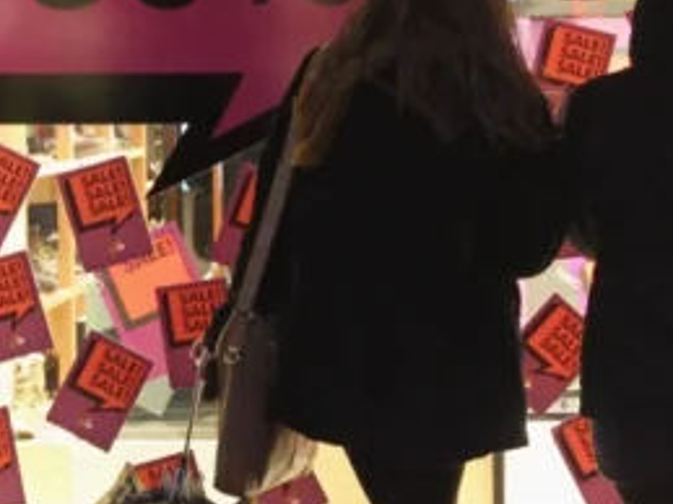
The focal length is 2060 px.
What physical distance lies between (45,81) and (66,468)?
814 mm

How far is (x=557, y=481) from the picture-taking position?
4.35 metres

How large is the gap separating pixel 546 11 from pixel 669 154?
1073mm

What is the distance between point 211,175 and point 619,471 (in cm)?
127

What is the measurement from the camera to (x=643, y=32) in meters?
3.15

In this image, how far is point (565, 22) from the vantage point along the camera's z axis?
4130 mm

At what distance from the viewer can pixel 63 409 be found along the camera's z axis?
4283 mm

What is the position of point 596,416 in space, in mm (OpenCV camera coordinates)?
(405, 258, 3210)

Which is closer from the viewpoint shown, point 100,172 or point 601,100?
point 601,100

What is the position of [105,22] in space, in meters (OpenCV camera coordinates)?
(-0.45, -0.45, 4.07)

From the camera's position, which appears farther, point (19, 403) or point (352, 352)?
point (19, 403)

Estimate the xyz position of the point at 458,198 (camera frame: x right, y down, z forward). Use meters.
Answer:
(0.19, -0.08, 3.20)

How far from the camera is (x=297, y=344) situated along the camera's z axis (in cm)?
328

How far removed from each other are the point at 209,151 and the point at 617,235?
1.19 meters

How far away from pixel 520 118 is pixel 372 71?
242 mm

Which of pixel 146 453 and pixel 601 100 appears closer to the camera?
pixel 601 100

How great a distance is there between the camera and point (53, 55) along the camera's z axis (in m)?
4.09

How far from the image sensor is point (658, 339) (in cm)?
313

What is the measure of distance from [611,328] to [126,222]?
132cm

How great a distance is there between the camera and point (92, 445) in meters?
4.30

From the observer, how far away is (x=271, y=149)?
338cm
